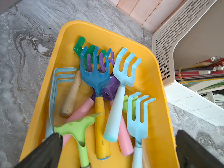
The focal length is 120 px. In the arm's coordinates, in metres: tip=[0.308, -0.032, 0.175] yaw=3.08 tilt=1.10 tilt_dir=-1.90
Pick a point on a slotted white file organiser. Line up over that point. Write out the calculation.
Slotted white file organiser: at (180, 20)
Where the gripper would land: (75, 144)
Gap right in the picture: about 0.236 m
Gap up in the picture: about 0.313 m
Picture right, in the arm's axes = (cos(yaw), sin(yaw)) = (cos(3.08), sin(3.08)) = (-0.998, 0.062)
Picture up, in the arm's axes = (-sin(yaw), cos(yaw)) = (-0.062, -0.998)
Move = gap right * picture right + gap up * picture up = 0.236 * (-0.998, 0.062) + 0.313 * (-0.062, -0.998) = (-0.255, -0.298) m
New position = tip + move = (0.308, -0.032) + (-0.255, -0.298) = (0.053, -0.330) m
Distance to move = sqrt((-0.255)^2 + (-0.298)^2) = 0.392 m
Lined up already (within 0.02 m)? 0.392 >= 0.02, so no
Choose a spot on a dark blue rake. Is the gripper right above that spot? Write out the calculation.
Dark blue rake: at (94, 73)
Where the gripper would land: (75, 144)
Gap right in the picture: about 0.002 m
Gap up in the picture: about 0.106 m
Picture right, in the arm's axes = (cos(yaw), sin(yaw)) = (cos(3.08), sin(3.08)) = (-0.998, 0.062)
Picture up, in the arm's axes = (-sin(yaw), cos(yaw)) = (-0.062, -0.998)
Move = gap right * picture right + gap up * picture up = 0.002 * (-0.998, 0.062) + 0.106 * (-0.062, -0.998) = (-0.009, -0.106) m
New position = tip + move = (0.308, -0.032) + (-0.009, -0.106) = (0.299, -0.138) m
Distance to move = sqrt((-0.009)^2 + (-0.106)^2) = 0.106 m
Lined up (within 0.02 m)? 0.106 >= 0.02, so no
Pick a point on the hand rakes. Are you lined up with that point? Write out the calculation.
Hand rakes: at (112, 100)
Where the gripper would land: (75, 144)
Gap right in the picture: about 0.045 m
Gap up in the picture: about 0.067 m
Picture right, in the arm's axes = (cos(yaw), sin(yaw)) = (cos(3.08), sin(3.08)) = (-0.998, 0.062)
Picture up, in the arm's axes = (-sin(yaw), cos(yaw)) = (-0.062, -0.998)
Move = gap right * picture right + gap up * picture up = 0.045 * (-0.998, 0.062) + 0.067 * (-0.062, -0.998) = (-0.049, -0.064) m
New position = tip + move = (0.308, -0.032) + (-0.049, -0.064) = (0.259, -0.096) m
Distance to move = sqrt((-0.049)^2 + (-0.064)^2) = 0.081 m
Lined up (within 0.02 m)? 0.081 >= 0.02, so no
